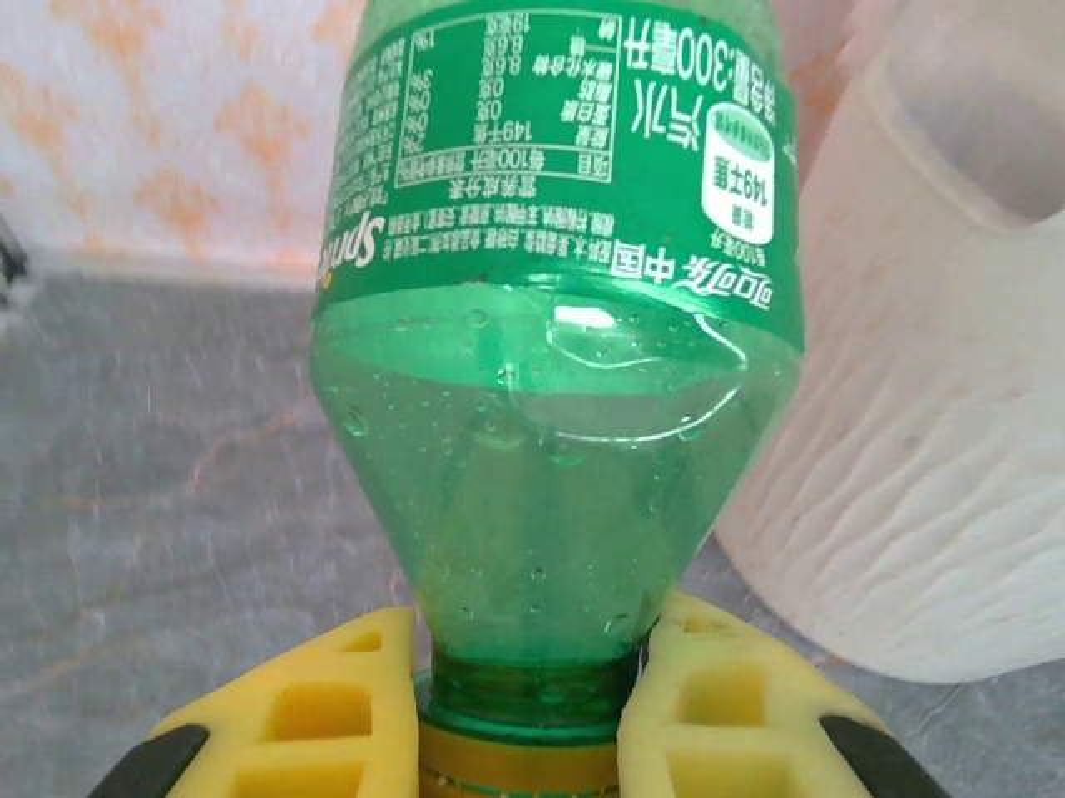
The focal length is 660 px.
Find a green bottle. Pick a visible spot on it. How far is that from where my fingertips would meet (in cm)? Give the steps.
Where the fingertips would meet: pixel (532, 642), depth: about 9.4 cm
Green bottle: pixel (556, 353), depth: about 6.0 cm
Forward = object depth - fingertip depth = 6.0 - 9.4 = -3.4 cm
Right of the fingertips: about 0.2 cm
Down from the fingertips: about -3.9 cm
Total distance = sqrt(forward^2 + right^2 + down^2) = sqrt((-3.4)^2 + 0.2^2 + (-3.9)^2) = 5.2 cm
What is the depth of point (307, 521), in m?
0.363
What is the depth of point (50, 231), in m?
0.478
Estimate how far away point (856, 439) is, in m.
0.249
